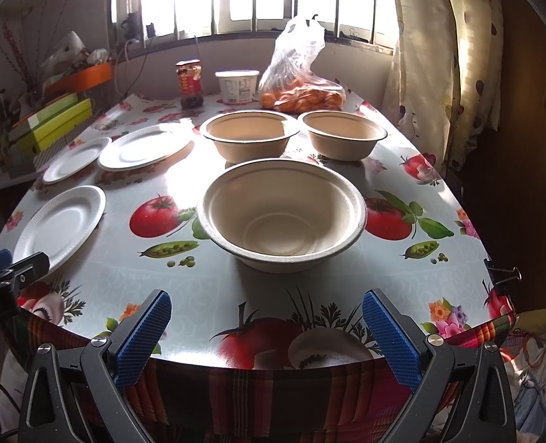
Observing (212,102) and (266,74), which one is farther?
(212,102)

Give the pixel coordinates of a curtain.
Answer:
(444,64)

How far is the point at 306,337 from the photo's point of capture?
0.456 feet

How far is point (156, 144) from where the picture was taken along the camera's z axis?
1.179 feet

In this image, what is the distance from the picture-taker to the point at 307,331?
0.143 meters

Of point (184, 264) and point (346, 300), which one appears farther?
point (184, 264)

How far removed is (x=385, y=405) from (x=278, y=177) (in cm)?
21.9

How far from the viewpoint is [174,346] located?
13.0cm

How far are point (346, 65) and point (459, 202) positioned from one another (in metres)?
0.615

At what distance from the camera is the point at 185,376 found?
0.114 metres

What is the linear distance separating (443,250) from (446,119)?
45.2cm

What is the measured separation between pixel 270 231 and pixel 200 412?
0.162 metres

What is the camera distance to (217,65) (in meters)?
0.645

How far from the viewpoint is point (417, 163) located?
31.9 centimetres

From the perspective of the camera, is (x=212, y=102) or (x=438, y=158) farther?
(x=212, y=102)

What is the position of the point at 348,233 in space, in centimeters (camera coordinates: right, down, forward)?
(5.2, 0.8, 15.3)

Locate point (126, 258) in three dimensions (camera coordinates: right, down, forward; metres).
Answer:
(-0.138, 0.035, 0.183)

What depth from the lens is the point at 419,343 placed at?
0.062 m
